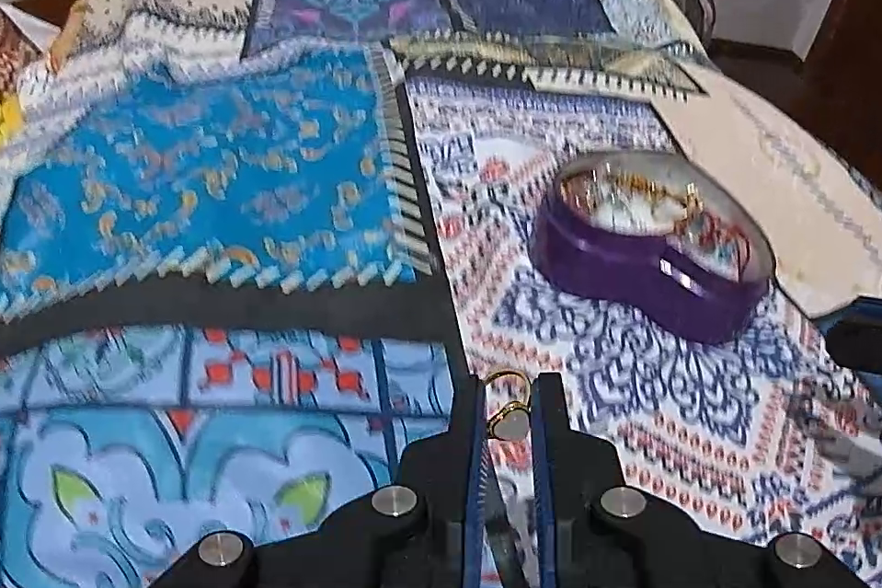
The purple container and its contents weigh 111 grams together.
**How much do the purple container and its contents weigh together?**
111 grams

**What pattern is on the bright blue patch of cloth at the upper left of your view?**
Small orange and purple paisley-like motifs

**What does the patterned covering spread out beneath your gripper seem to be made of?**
It seems to be made of printed fabric.

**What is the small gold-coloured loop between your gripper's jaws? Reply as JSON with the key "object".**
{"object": "ring"}

**How about the purple heart-shaped box located at (654,270), does it exceed 6 centimeters across?**
Yes

